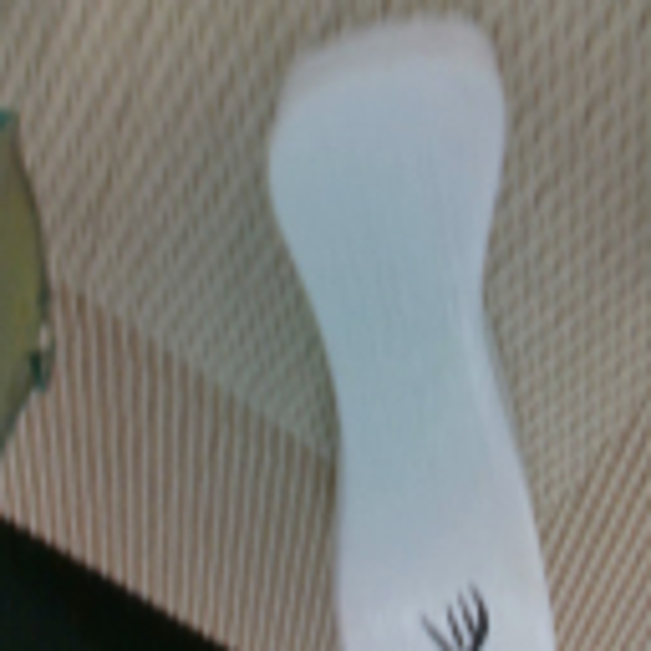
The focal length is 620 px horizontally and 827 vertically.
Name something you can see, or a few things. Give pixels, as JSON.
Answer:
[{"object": "white fish", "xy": [409, 333]}]

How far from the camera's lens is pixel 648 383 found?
84 millimetres
